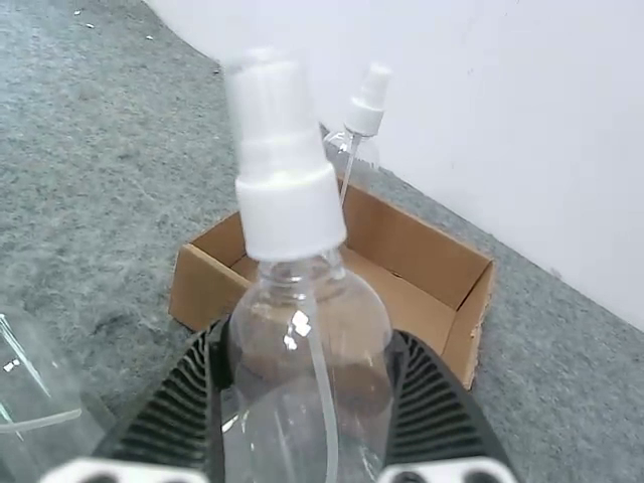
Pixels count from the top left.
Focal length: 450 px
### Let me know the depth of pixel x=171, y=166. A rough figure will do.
About 411 mm

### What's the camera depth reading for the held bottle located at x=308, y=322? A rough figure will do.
About 109 mm

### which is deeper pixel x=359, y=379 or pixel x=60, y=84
Pixel x=60, y=84

